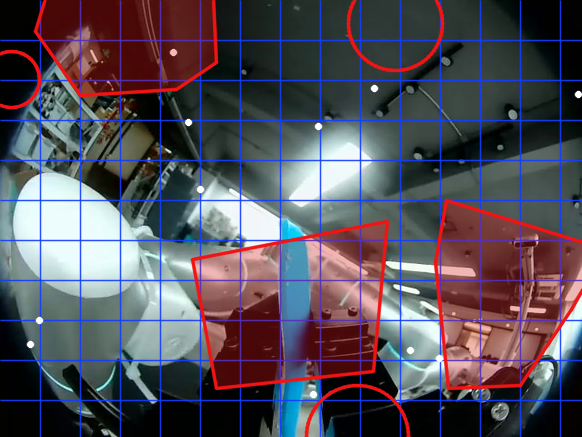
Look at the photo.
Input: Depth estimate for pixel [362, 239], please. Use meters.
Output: Around 4.45 meters.
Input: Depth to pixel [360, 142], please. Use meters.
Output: 2.28 meters or so.
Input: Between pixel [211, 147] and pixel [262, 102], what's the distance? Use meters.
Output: That's roughly 2.20 meters.
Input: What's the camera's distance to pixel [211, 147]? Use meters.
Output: Looks like 3.94 meters.
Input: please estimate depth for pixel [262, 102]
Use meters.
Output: About 2.32 meters from the camera.
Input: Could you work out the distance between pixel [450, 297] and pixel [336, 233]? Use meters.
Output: approx 4.20 meters
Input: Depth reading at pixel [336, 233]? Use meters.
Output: I'd estimate 4.70 meters.
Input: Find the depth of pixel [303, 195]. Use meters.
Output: I'd estimate 3.12 meters.
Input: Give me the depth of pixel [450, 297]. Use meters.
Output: 4.08 meters, roughly.
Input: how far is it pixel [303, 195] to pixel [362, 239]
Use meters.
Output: Close to 2.17 meters.
